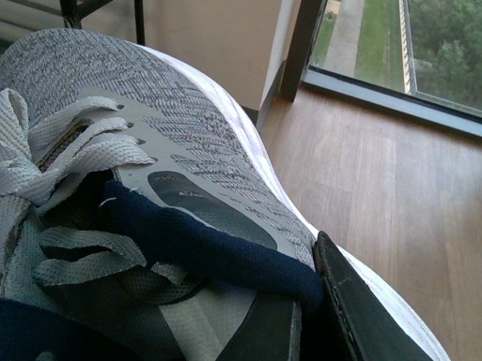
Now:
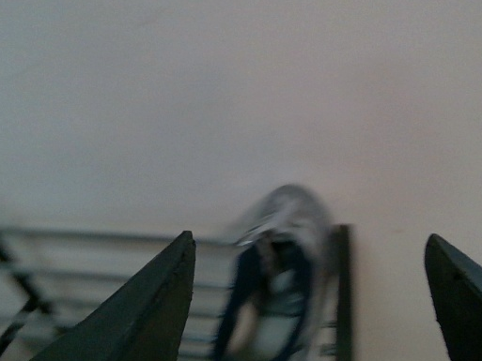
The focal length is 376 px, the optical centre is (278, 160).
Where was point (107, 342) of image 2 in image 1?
on the gripper
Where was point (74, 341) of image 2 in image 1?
on the gripper
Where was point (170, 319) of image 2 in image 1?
on the gripper
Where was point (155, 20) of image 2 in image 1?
out of view
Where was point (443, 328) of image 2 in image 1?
on the gripper
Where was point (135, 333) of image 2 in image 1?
on the gripper
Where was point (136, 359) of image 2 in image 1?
on the gripper
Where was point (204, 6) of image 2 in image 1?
out of view
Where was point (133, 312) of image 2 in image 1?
on the gripper
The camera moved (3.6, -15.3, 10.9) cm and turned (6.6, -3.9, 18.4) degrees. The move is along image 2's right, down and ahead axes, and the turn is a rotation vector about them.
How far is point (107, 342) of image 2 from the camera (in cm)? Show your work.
Match in image 1: it moves with the camera, so can't triangulate
Depth by eye ≈ 6.2 cm
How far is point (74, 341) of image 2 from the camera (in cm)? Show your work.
Match in image 1: it moves with the camera, so can't triangulate
Depth by eye ≈ 6.2 cm
